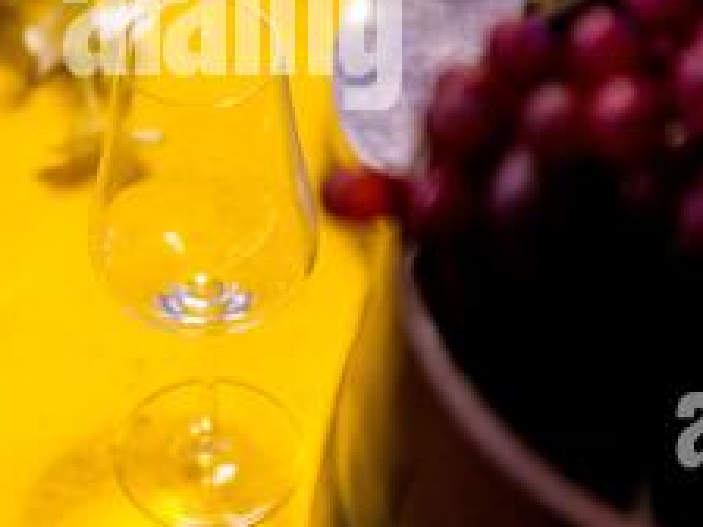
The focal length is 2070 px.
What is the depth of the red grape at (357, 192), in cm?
74.2
